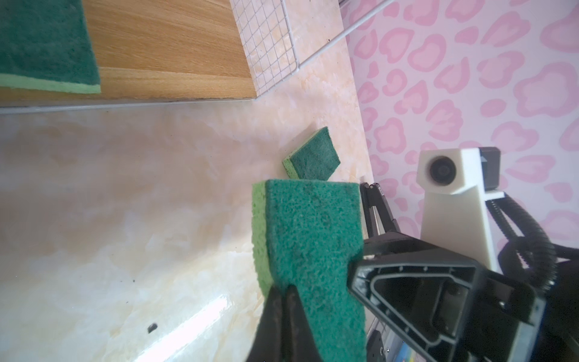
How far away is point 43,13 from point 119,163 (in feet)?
0.290

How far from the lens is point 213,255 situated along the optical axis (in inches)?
7.76

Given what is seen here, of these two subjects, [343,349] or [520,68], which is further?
[520,68]

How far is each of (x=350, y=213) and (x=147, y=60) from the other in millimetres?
194

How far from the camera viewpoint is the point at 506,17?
383mm

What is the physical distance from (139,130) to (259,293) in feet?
0.636

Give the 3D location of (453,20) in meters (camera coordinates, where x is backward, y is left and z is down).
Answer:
(-0.429, -0.365, -0.317)

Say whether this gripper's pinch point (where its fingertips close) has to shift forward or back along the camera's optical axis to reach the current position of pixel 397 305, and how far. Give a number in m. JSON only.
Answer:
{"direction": "forward", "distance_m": 0.038}

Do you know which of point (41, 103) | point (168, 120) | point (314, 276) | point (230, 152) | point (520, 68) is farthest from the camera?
point (520, 68)

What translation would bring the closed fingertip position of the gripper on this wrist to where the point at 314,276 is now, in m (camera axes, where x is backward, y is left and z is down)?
(-0.008, -0.017, -0.006)

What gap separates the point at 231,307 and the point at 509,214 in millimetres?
247

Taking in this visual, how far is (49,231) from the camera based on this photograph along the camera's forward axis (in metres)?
0.127

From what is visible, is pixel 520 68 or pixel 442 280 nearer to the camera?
pixel 442 280

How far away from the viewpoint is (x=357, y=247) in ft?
0.400

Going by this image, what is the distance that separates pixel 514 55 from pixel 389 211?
1.174 feet

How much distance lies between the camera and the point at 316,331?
0.332ft

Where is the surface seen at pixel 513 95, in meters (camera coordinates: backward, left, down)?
(-0.394, -0.453, -0.156)

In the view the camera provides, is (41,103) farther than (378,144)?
No

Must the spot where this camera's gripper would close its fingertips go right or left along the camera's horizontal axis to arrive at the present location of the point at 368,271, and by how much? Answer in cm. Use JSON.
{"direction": "right", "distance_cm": 5.0}

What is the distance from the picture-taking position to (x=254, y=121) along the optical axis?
0.855ft

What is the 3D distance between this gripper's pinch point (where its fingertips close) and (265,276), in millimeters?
11

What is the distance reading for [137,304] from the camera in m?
0.153

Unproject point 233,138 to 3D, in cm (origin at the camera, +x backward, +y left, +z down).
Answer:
(-23.4, 5.5, -4.6)

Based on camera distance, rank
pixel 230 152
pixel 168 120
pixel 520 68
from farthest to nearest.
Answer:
1. pixel 520 68
2. pixel 230 152
3. pixel 168 120

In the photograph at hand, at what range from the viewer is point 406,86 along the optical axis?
1.651 ft

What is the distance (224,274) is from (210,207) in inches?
2.55

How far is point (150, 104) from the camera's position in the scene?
0.176 m
